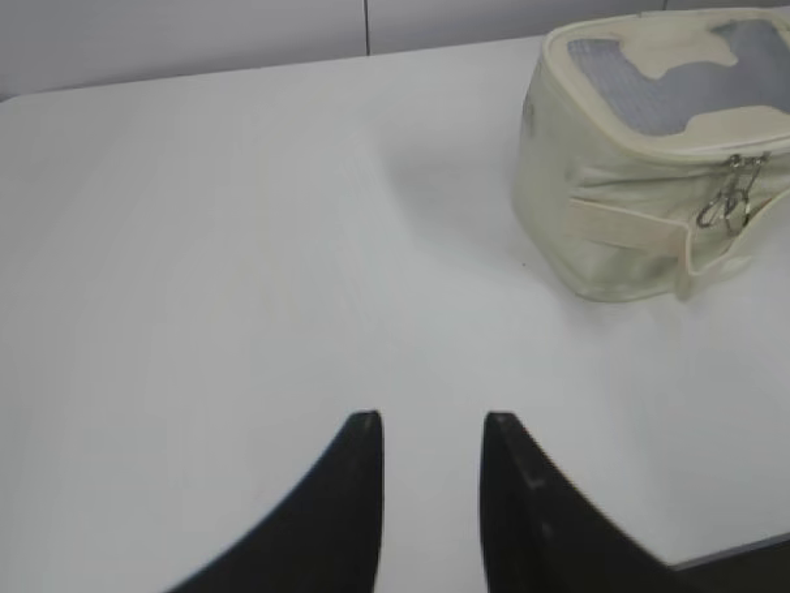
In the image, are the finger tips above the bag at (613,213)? No.
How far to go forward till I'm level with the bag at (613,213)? Approximately 285 mm.
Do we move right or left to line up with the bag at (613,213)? Going by the photo, right.
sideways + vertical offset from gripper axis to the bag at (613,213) Move the gripper 116 mm to the right and 27 mm down.
